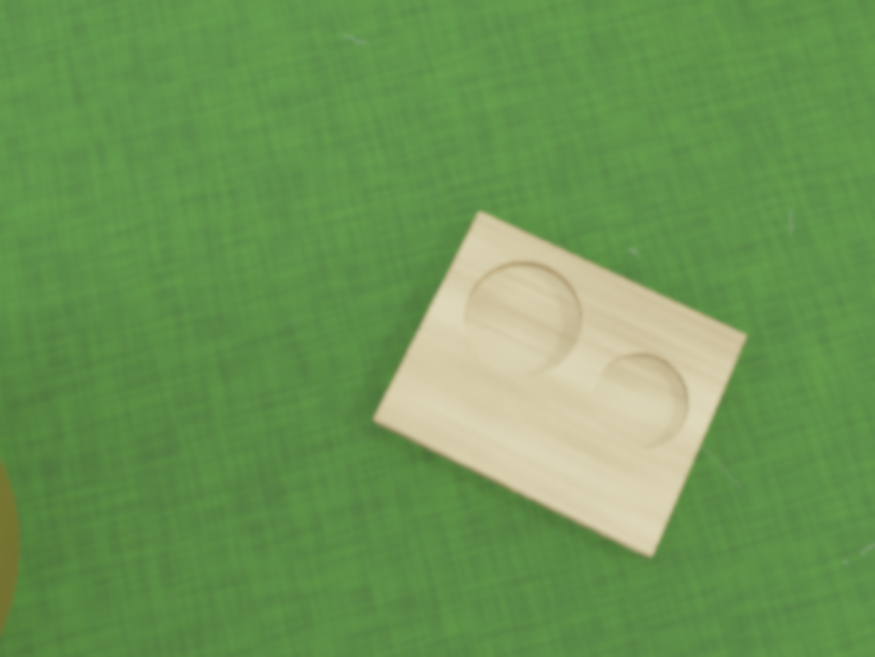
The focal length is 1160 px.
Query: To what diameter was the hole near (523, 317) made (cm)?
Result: ~3 cm
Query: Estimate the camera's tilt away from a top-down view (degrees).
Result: ~12 degrees
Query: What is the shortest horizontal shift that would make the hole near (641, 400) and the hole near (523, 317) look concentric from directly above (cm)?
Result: ~3 cm
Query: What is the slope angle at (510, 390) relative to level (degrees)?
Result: ~0 degrees
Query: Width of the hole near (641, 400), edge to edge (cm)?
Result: ~2 cm
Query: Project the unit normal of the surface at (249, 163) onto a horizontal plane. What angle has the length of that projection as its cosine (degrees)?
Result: ~90 degrees
